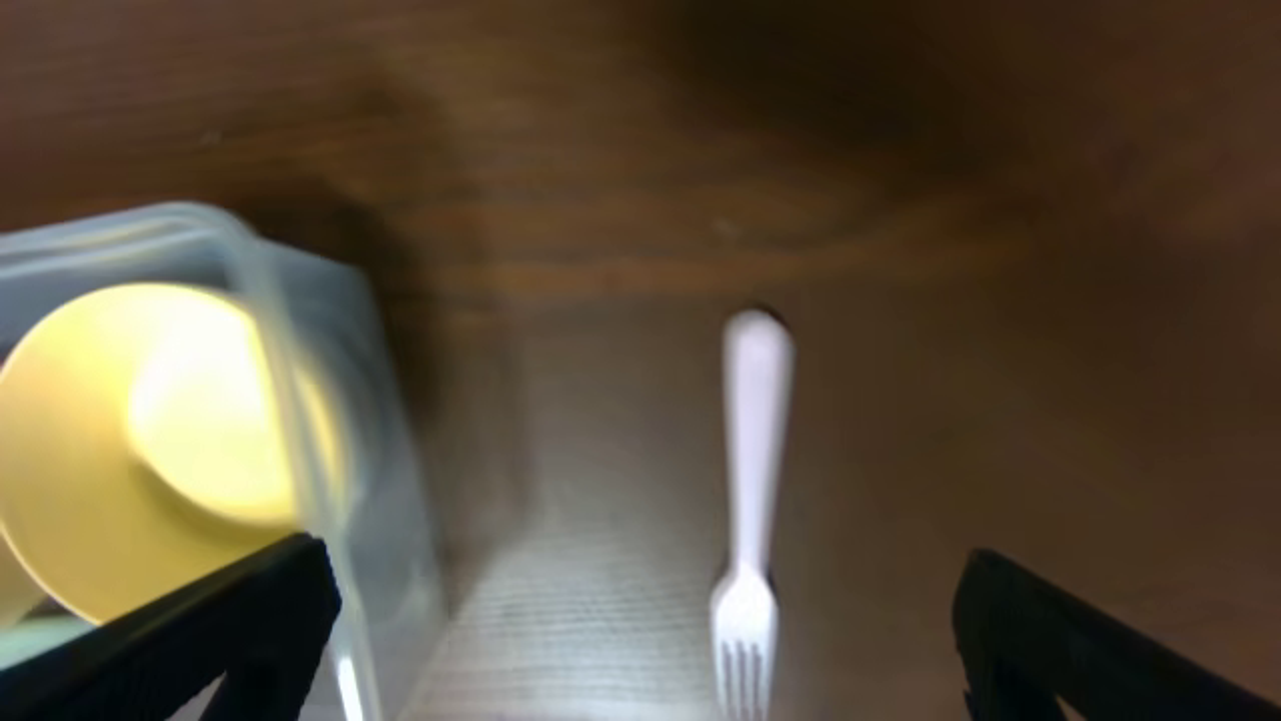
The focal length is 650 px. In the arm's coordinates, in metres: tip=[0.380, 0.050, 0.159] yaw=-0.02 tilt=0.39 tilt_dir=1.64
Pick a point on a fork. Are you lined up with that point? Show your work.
Fork: pixel (757, 341)
Spot straight below the gripper: (651, 428)
Error right in the image ≈ 0.041 m
Error up in the image ≈ 0.036 m
Image right, in the arm's axes = (cos(yaw), sin(yaw)) = (cos(-0.02), sin(-0.02)) = (1.000, -0.020)
Image up, in the arm's axes = (-sin(yaw), cos(yaw)) = (0.020, 1.000)
Move = error right * image right + error up * image up = 0.041 * (1.000, -0.020) + 0.036 * (0.020, 1.000) = (0.042, 0.035) m
Target = tip + move = (0.380, 0.050) + (0.042, 0.035) = (0.422, 0.085) m
Distance to move = sqrt(0.042^2 + 0.035^2) = 0.055 m
Lined up (within 0.02 m)? 0.055 >= 0.02, so no
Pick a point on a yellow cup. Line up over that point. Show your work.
Yellow cup: pixel (149, 493)
Spot straight below the gripper: (651, 428)
Error right in the image ≈ -0.200 m
Error up in the image ≈ -0.027 m
Image right, in the arm's axes = (cos(yaw), sin(yaw)) = (cos(-0.02), sin(-0.02)) = (1.000, -0.020)
Image up, in the arm's axes = (-sin(yaw), cos(yaw)) = (0.020, 1.000)
Move = error right * image right + error up * image up = -0.200 * (1.000, -0.020) + (-0.027) * (0.020, 1.000) = (-0.201, -0.023) m
Target = tip + move = (0.380, 0.050) + (-0.201, -0.023) = (0.179, 0.027) m
Distance to move = sqrt((-0.201)^2 + (-0.023)^2) = 0.202 m
Already lined up (within 0.02 m)? 0.202 >= 0.02, so no
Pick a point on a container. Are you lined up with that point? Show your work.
Container: pixel (185, 243)
Spot straight below the gripper: (651, 428)
Error right in the image ≈ -0.128 m
Error up in the image ≈ 0.062 m
Image right, in the arm's axes = (cos(yaw), sin(yaw)) = (cos(-0.02), sin(-0.02)) = (1.000, -0.020)
Image up, in the arm's axes = (-sin(yaw), cos(yaw)) = (0.020, 1.000)
Move = error right * image right + error up * image up = -0.128 * (1.000, -0.020) + 0.062 * (0.020, 1.000) = (-0.127, 0.065) m
Target = tip + move = (0.380, 0.050) + (-0.127, 0.065) = (0.253, 0.115) m
Distance to move = sqrt((-0.127)^2 + 0.065^2) = 0.143 m
Lined up (within 0.02 m)? 0.143 >= 0.02, so no
